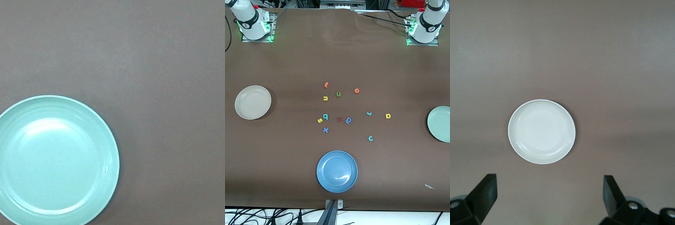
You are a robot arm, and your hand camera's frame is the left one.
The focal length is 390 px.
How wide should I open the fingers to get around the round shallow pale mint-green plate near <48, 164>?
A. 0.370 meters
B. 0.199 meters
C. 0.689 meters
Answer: B.
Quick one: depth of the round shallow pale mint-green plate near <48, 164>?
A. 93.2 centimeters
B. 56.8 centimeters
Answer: B.
